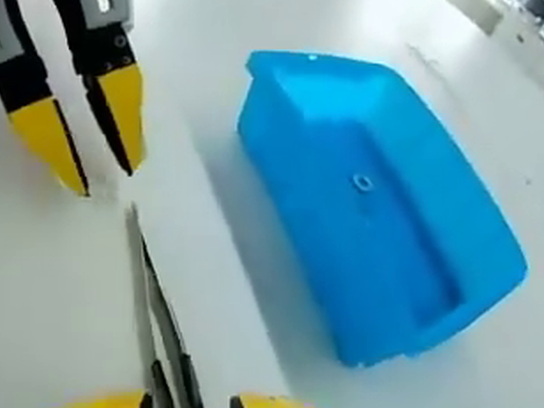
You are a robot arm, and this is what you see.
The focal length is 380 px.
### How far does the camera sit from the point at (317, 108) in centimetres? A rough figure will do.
25

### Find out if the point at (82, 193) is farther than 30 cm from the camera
No.

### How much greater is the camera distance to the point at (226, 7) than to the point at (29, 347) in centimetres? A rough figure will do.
22

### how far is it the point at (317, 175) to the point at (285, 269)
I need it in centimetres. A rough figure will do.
5

